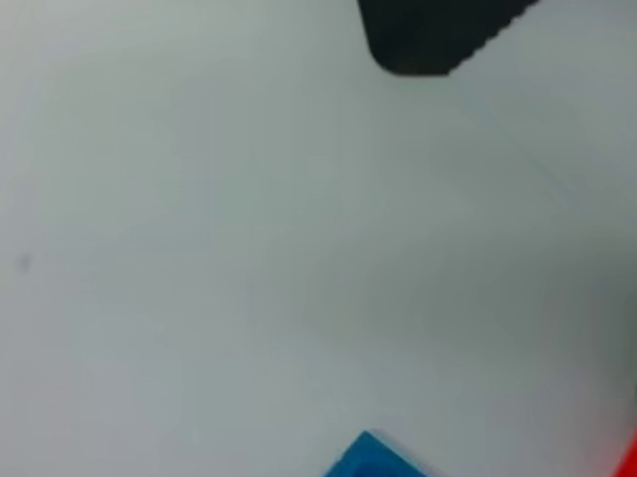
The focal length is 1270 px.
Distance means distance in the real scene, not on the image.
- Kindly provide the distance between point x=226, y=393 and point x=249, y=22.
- 9.0 cm
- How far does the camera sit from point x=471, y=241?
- 24.7 cm
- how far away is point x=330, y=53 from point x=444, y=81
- 2.5 cm
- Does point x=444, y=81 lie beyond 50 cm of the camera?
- No
